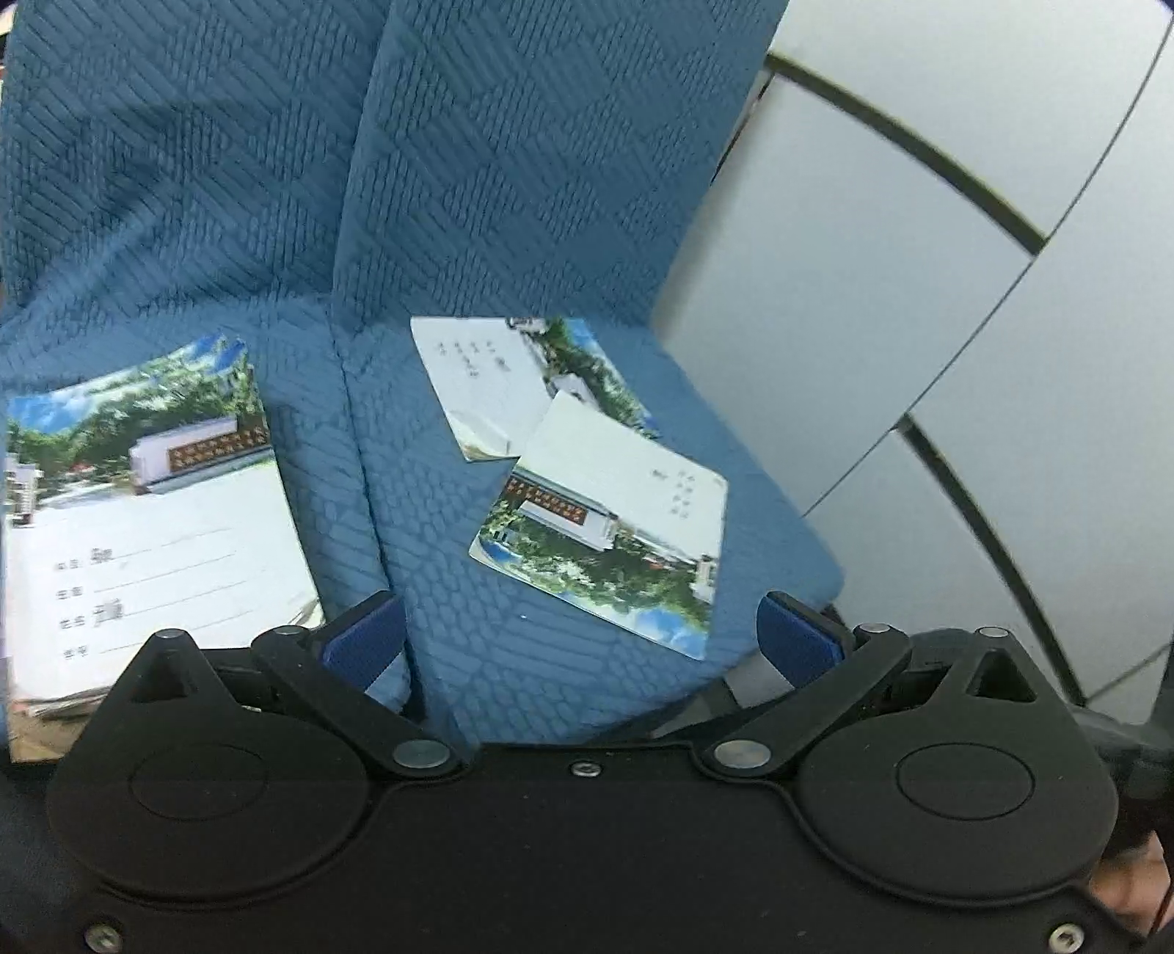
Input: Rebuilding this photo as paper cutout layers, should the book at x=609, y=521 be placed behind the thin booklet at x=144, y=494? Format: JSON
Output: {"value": "yes"}
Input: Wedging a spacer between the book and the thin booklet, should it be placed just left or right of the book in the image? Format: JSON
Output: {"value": "left"}
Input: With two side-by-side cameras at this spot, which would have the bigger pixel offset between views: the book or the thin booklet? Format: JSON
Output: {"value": "the thin booklet"}
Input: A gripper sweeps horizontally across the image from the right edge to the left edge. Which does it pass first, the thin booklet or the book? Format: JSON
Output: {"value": "the book"}
